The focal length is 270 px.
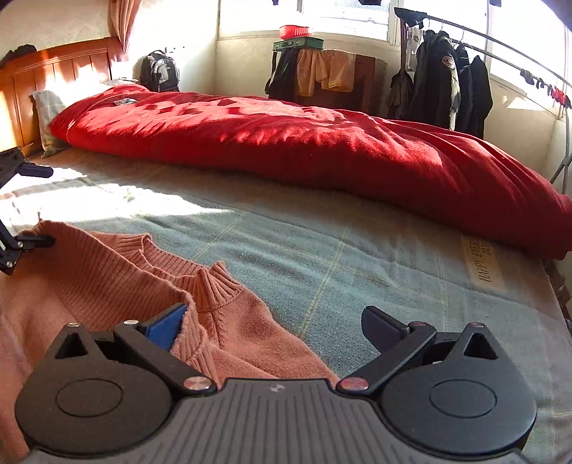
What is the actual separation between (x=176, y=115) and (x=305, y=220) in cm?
53.8

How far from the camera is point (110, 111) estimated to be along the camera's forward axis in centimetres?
74.9

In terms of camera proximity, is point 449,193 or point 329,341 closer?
point 329,341

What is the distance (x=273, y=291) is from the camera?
285 mm

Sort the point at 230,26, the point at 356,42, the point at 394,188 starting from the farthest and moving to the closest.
1. the point at 230,26
2. the point at 356,42
3. the point at 394,188

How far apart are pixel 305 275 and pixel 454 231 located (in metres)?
0.32

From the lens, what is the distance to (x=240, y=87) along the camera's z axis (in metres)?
2.11

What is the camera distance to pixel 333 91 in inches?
53.31

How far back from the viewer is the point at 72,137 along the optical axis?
0.74 meters

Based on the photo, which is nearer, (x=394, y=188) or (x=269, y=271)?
(x=269, y=271)

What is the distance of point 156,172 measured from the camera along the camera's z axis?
1.840ft

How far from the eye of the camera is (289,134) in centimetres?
49.4

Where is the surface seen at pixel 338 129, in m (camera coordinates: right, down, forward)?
(0.127, -0.243, 0.505)

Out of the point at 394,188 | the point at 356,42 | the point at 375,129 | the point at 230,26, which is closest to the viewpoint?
the point at 394,188

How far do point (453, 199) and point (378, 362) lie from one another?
17.69 inches

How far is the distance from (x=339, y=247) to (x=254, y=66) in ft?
7.46

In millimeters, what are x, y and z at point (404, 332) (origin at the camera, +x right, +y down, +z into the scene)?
(50, 34, 92)

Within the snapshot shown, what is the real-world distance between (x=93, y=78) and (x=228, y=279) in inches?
63.03

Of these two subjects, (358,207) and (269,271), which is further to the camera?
(358,207)

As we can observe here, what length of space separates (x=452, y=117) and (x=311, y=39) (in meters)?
0.91

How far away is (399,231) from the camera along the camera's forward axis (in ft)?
1.31

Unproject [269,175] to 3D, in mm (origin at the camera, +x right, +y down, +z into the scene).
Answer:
(-14, -138, 504)

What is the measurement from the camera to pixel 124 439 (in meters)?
0.04
